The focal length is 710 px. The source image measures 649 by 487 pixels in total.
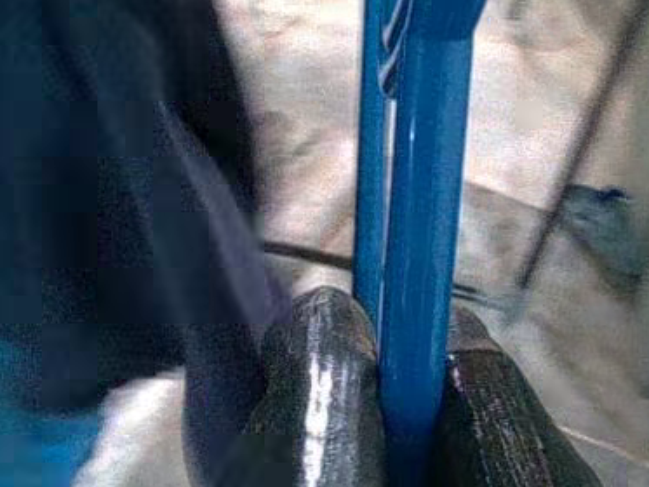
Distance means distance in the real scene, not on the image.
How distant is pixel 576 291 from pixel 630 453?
8.47 inches

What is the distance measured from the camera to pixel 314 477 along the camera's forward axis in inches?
2.31

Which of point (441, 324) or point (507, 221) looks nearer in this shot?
point (441, 324)

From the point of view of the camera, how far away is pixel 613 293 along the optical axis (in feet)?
3.072

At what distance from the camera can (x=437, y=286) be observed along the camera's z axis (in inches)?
2.58

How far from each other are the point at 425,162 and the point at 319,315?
0.024 m

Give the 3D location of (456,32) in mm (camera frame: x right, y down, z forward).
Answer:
(11, -18, 62)

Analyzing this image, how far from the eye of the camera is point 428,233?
64 mm

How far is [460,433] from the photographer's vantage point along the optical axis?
0.066 m

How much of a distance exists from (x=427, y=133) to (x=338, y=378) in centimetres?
2.5

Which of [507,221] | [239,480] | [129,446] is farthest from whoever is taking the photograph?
[507,221]

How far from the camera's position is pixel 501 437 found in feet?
0.209

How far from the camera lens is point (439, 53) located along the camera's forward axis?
0.063 meters

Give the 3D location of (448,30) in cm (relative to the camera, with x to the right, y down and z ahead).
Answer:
(1.1, -1.8, 6.2)

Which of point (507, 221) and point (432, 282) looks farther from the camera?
point (507, 221)

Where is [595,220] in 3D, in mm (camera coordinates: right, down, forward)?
(363, -30, 953)

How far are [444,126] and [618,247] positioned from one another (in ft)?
3.097

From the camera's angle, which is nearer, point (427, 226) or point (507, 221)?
point (427, 226)

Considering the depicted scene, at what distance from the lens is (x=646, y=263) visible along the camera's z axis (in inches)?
34.36

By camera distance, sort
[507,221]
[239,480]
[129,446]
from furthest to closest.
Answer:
1. [507,221]
2. [129,446]
3. [239,480]

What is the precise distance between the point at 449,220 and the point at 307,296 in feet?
0.087

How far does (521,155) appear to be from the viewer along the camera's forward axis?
1040 millimetres

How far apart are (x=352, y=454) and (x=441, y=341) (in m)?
0.014
